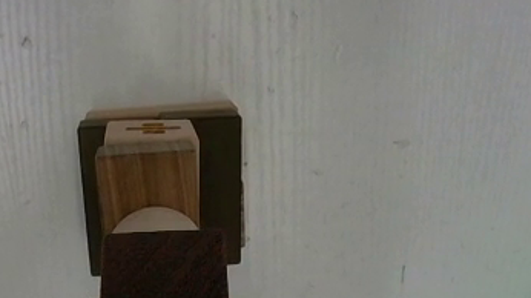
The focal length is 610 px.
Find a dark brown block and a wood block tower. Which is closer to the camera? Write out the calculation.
Dark brown block: pixel (163, 286), depth ≈ 14.2 cm
Wood block tower: pixel (155, 180), depth ≈ 17.8 cm
Comparison: 14.2 < 17.8
Closer to the camera: dark brown block
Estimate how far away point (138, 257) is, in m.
0.145
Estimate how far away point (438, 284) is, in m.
0.282
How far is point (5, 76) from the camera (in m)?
0.234
